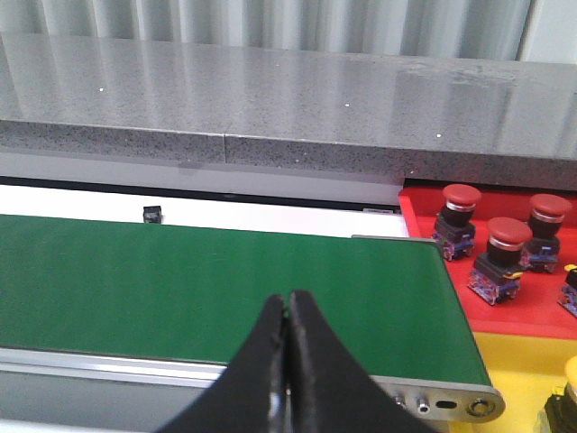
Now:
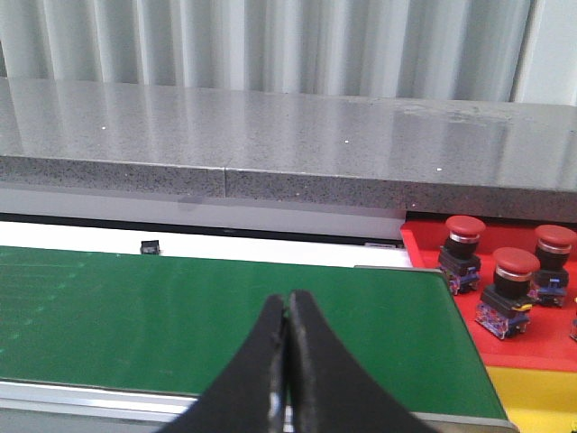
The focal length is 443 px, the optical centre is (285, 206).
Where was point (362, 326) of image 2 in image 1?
[358, 295]
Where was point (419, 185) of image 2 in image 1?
[418, 152]
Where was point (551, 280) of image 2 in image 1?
[543, 248]
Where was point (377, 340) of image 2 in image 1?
[371, 309]
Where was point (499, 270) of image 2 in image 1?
[492, 239]
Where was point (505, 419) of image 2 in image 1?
[489, 384]
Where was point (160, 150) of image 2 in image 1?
[159, 114]
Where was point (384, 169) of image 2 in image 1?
[384, 135]
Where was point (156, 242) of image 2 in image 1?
[158, 207]
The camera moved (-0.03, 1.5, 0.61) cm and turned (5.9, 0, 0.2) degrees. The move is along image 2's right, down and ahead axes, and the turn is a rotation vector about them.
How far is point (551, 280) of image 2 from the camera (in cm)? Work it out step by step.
Same point in image 1: (543, 248)
Lens distortion: small
Corrected for the turn = (543, 248) rotated by (-5.9, 0, -0.2) degrees = (547, 294)
Shift in y = 294 - 280 = 14 px
Pixels from centre = 294 - 206 = 88 px
Depth = (focal length × move down - pixels from centre × move ahead) / shift = (443 × 1.5 - 88 × 0.61) / 14 = (664.5 - 53.68) / 14 = 610.82 / 14 = 43.6 cm
